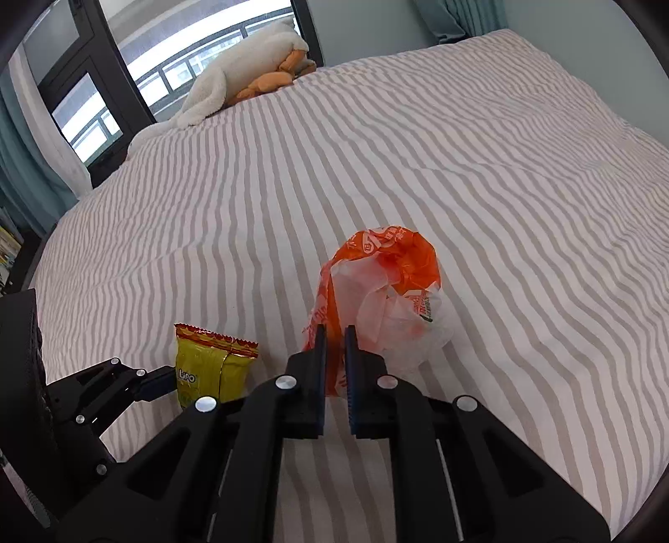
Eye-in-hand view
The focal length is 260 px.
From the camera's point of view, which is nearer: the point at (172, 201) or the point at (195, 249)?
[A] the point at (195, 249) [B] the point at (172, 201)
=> [A]
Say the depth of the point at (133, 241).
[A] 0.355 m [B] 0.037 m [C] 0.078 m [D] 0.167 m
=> [A]
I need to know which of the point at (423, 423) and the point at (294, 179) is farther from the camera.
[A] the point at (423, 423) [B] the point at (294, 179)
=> [B]
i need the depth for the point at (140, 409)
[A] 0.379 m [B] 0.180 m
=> [B]
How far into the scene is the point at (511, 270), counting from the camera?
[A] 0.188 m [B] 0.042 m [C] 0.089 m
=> [A]
